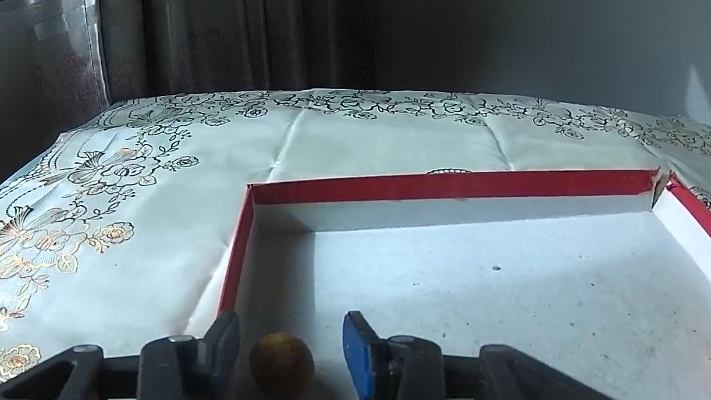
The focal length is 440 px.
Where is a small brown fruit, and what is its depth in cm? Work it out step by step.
Position in the image: (281, 364)
Endpoints: (250, 370), (313, 359)
Size in the image = √((313 − 250)² + (370 − 359)²) = 64 px
True size ≈ 2.5 cm
Depth = focal length × true size ÷ size in the image = 440 × 2.5 ÷ 64 = 17.2 cm
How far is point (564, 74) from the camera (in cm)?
91.3
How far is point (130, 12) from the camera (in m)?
0.57
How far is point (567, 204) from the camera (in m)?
0.26
